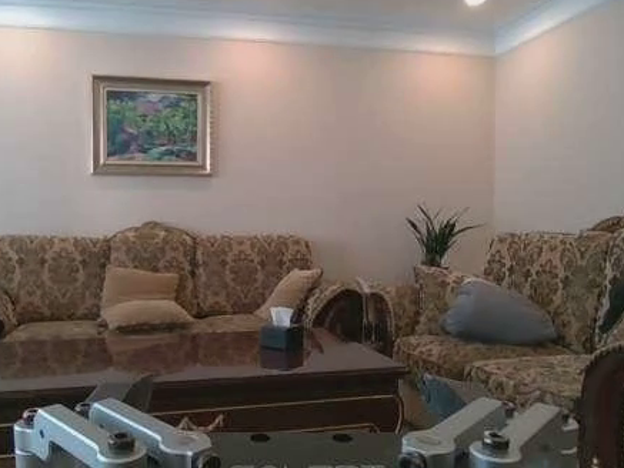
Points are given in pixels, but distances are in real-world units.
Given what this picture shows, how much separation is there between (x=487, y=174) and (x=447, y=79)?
78.6cm

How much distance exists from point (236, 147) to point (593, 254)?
7.534 ft

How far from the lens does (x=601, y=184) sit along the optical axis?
3.486 meters

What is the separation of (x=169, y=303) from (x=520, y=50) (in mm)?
3095

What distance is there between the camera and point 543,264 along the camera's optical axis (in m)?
2.726

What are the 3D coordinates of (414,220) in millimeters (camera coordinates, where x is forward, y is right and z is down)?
(4223, 750, -97)

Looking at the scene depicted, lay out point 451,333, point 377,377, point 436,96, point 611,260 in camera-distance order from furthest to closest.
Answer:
point 436,96 > point 451,333 > point 611,260 > point 377,377

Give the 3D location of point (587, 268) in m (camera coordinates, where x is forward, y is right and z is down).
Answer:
(2.497, 1.175, 0.153)

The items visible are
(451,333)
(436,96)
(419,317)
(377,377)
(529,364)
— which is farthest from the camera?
(436,96)

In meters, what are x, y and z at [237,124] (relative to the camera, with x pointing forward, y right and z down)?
(3.857, -0.515, -0.751)

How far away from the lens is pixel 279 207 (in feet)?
12.913

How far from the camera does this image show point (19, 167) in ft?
11.253

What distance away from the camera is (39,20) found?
3.469 m

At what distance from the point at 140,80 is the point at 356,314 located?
6.807ft

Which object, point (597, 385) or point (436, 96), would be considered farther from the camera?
point (436, 96)

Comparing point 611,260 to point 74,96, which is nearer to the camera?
point 611,260

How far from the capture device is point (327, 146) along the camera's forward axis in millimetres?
4047

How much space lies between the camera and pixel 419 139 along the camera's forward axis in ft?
13.978

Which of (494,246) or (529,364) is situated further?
(494,246)

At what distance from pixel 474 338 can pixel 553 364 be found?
0.446 metres

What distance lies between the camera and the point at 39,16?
11.381 ft

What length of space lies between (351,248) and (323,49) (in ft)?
4.727

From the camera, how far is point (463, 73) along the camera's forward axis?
4.390m
